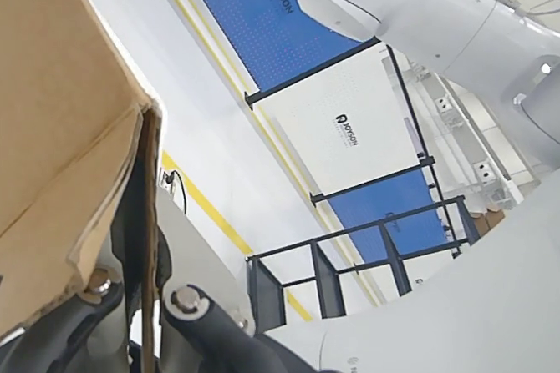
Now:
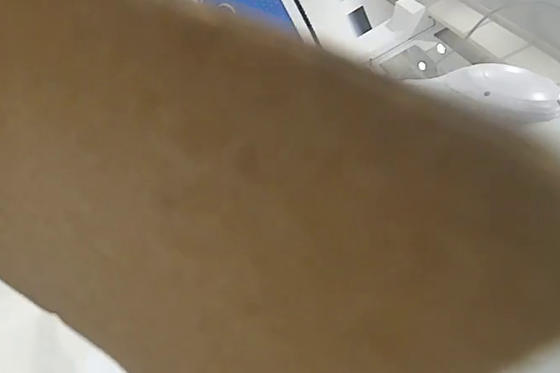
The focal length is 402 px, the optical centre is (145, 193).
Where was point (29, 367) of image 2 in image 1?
hidden
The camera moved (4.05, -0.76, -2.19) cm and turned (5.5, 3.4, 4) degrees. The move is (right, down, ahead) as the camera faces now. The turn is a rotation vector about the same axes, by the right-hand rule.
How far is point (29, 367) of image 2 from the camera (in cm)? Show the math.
Match in image 1: hidden, so can't triangulate
Depth ≈ 40.2 cm
